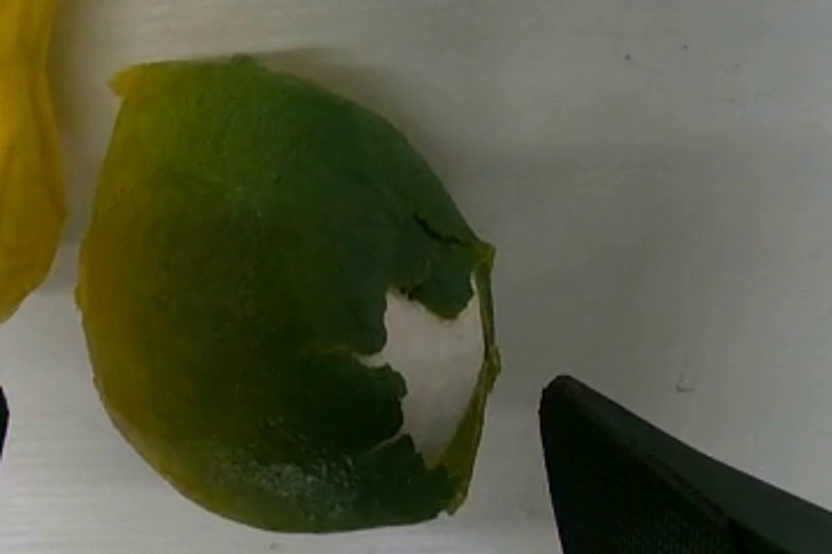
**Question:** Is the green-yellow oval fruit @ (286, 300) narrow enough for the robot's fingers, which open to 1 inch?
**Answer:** Nope.

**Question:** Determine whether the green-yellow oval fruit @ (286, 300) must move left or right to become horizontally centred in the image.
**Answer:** right

